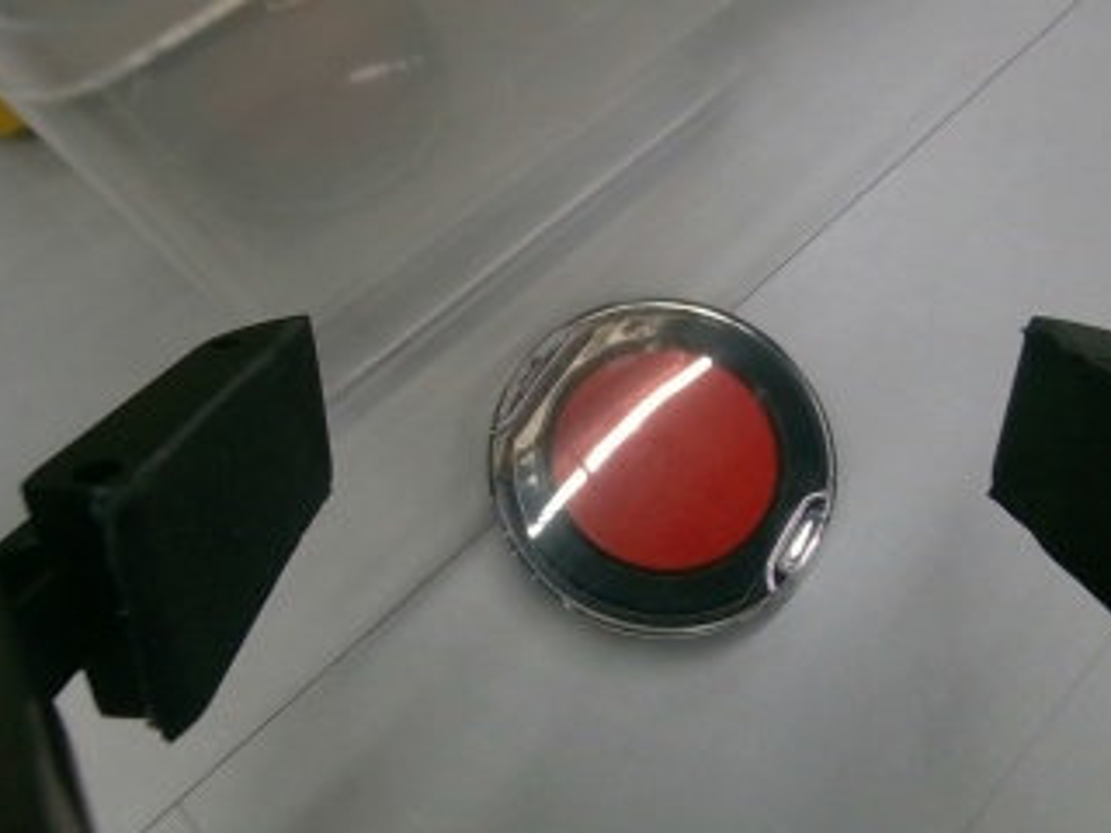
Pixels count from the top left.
Depth estimate for the red disc, please. Use inches. Roughly is fine. Leave out the unit.
=> 5
check: width of the red disc < 3 in?
=> Yes.
